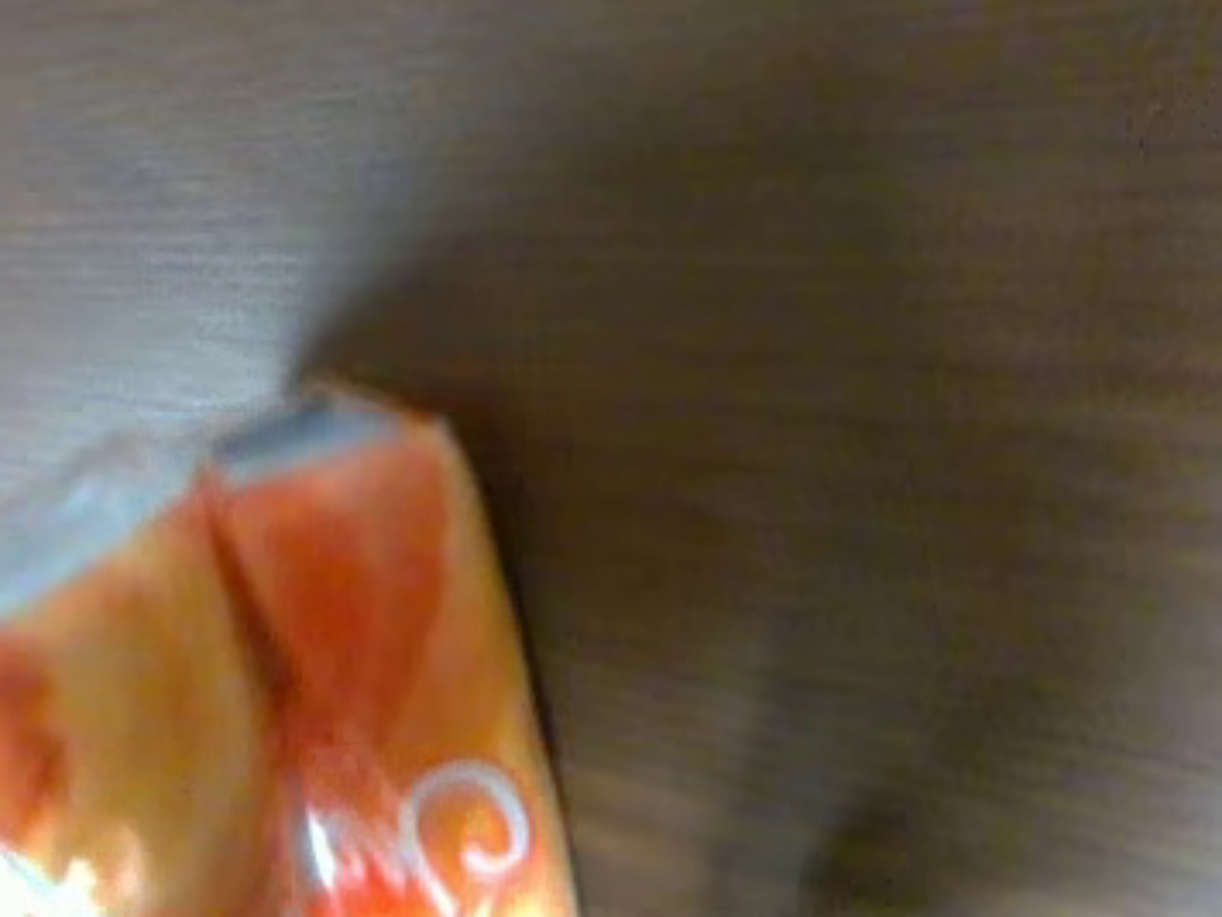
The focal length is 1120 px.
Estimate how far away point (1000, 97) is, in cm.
6.3
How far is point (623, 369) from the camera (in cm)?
8.4
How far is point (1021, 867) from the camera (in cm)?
8.5
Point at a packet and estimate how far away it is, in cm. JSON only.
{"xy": [341, 482], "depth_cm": 8.2}
